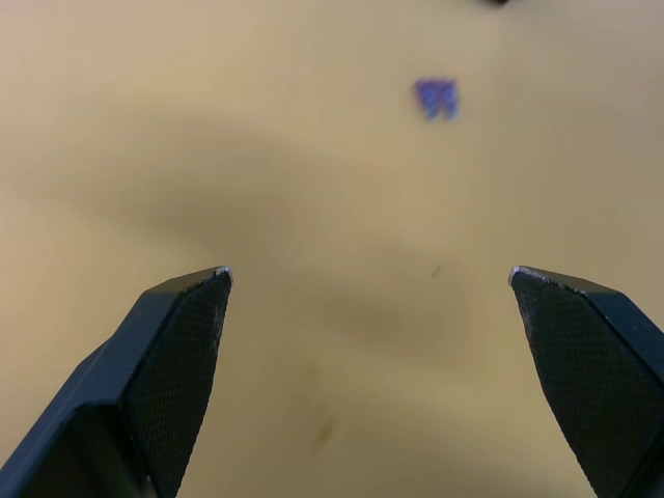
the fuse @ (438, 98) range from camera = 19 cm
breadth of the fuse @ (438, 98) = 2 cm
